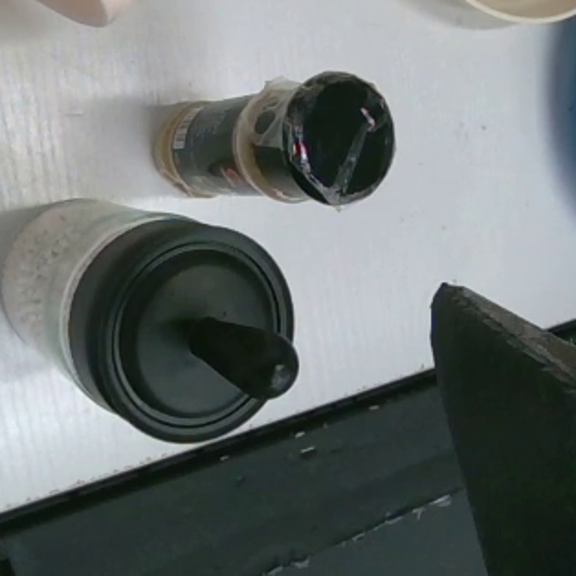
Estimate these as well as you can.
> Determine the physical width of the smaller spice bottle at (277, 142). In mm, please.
Around 37 millimeters.
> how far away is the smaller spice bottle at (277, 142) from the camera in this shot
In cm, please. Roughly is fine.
Around 24 centimeters.
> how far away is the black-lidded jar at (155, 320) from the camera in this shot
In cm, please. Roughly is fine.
Around 21 centimeters.
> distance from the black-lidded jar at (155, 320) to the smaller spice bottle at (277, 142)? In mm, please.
Around 67 millimeters.
